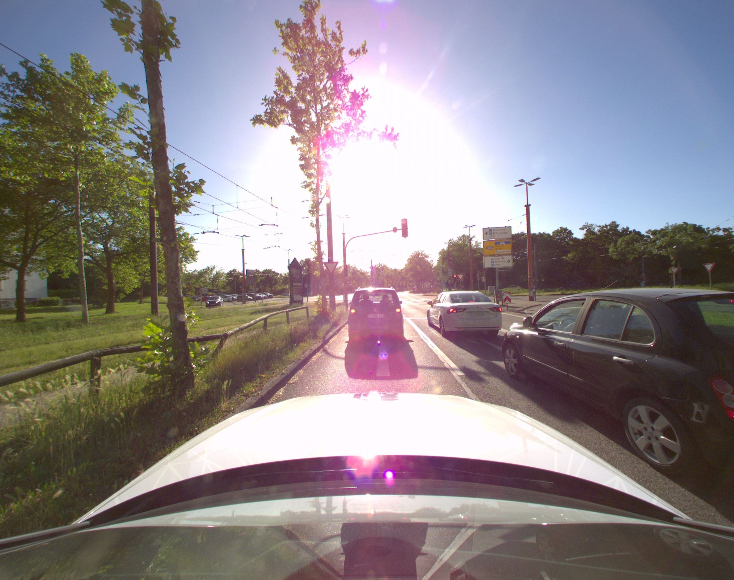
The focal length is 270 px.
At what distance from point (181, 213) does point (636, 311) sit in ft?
18.2

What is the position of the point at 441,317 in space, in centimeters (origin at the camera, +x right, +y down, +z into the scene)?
(226, 92, 891)

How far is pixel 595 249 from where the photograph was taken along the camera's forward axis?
6135cm

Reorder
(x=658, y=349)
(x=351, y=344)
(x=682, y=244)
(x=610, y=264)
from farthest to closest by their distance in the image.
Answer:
(x=610, y=264) > (x=682, y=244) > (x=351, y=344) > (x=658, y=349)

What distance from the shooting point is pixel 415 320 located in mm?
13440

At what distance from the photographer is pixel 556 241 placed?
197 feet

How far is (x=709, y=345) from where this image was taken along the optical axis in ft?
7.03

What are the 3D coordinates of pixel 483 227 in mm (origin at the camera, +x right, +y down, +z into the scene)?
(9057, -4874, 22281)

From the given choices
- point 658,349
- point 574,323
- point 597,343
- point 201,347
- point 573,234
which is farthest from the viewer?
point 573,234

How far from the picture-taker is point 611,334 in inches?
116

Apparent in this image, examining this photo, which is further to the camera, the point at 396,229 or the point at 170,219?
the point at 396,229

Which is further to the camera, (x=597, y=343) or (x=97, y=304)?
(x=97, y=304)

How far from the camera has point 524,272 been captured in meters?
64.5

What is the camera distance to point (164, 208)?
361 centimetres

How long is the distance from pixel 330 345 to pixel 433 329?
437cm

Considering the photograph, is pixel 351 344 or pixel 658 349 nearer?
pixel 658 349

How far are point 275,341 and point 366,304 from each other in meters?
3.75

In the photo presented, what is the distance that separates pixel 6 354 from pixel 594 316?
13.1 m

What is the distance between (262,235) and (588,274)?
222 ft

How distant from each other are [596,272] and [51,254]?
84822 mm

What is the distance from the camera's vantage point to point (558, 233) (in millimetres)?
65852

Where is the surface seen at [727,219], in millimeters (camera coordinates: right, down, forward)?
(40123, -7656, 31030)

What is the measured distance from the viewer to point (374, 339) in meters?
8.54
